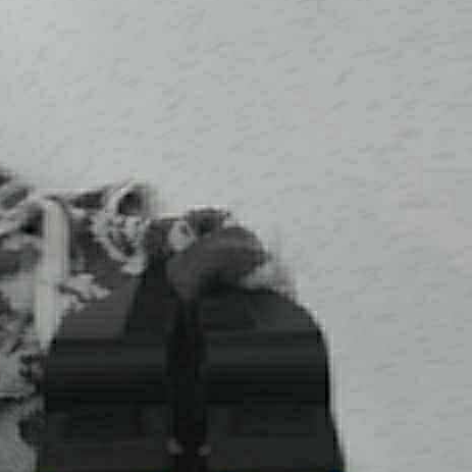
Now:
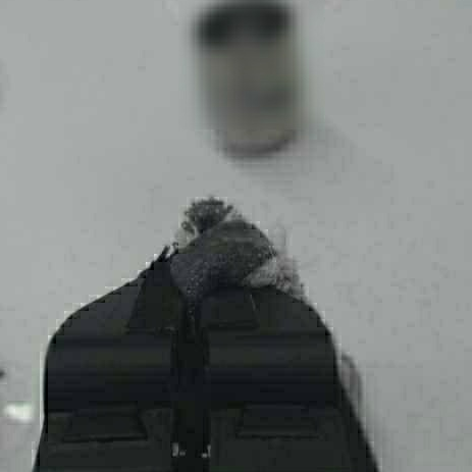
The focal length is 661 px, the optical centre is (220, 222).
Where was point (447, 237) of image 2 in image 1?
out of view
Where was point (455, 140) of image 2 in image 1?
out of view
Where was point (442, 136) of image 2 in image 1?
out of view
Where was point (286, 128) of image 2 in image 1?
out of view
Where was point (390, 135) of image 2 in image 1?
out of view
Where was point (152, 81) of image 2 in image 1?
out of view
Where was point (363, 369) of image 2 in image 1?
out of view
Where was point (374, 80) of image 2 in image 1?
out of view
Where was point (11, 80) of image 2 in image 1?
out of view
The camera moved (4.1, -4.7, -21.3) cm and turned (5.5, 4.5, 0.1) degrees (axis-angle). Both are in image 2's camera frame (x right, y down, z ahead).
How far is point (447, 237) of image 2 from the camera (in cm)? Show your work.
Same point in image 1: out of view, so can't triangulate
Depth by eye ~ 47.6 cm
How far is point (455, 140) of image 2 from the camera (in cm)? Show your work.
Same point in image 1: out of view, so can't triangulate
Depth by eye ~ 53.8 cm
